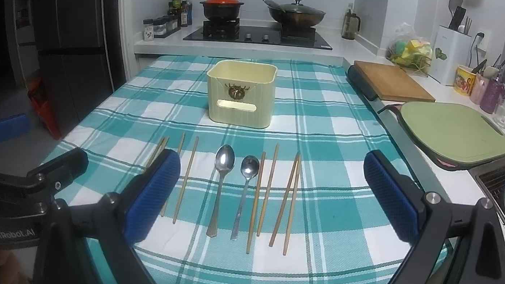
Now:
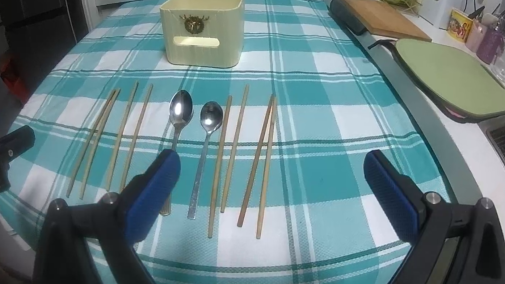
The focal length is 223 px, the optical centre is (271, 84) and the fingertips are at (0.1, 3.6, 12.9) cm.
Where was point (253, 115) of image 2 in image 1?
[283, 167]
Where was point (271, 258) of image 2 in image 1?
[293, 268]
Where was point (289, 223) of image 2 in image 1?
[307, 245]
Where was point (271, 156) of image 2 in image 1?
[296, 198]
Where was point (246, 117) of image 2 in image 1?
[277, 168]
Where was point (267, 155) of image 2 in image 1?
[293, 198]
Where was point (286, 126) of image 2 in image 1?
[308, 176]
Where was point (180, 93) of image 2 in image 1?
[225, 147]
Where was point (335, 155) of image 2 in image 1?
[345, 199]
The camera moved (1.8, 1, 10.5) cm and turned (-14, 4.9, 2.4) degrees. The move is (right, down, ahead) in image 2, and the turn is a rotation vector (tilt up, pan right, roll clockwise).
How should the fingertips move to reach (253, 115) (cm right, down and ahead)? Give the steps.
Same point in image 1: (283, 167)
Lens distortion: small
Corrected for the turn = (283, 167) rotated by (14, -4.9, -2.4) degrees = (266, 109)
Disparity in x = 266 - 253 = 13 px
Pixels from centre = 266 - 271 = -5 px
Depth = (focal length · move right - pixels from centre · move ahead) / disparity = (223 · 1.8 - (-5) · 10.5) / 13 = (401.4 - (-52.5)) / 13 = 453.9 / 13 = 34.9 cm
Right of the camera = (x - centre x) · depth / focal length = (253 - 271) · 34.9 / 223 = -2.8 cm
Down from the camera = (y - centre y) · depth / focal length = (115 - 84) · 34.9 / 223 = 4.9 cm
From the fingertips = (right, down, depth) - fingertips = (-2.8, 4.9, 34.9) - (0.1, 3.6, 12.9) = (-2.9, 1.3, 22.0) cm
Between the fingers? no
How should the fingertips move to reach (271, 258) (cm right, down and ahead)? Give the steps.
Same point in image 1: (293, 268)
Lens distortion: too large to triangulate
Depth by eye ≈ 18.0 cm
Right of the camera ≈ 0.1 cm
Down from the camera ≈ 18.2 cm
From the fingertips = (right, down, depth) - fingertips = (0.1, 18.2, 18.0) - (0.1, 3.6, 12.9) = (0.0, 14.6, 5.1) cm
Between the fingers? no
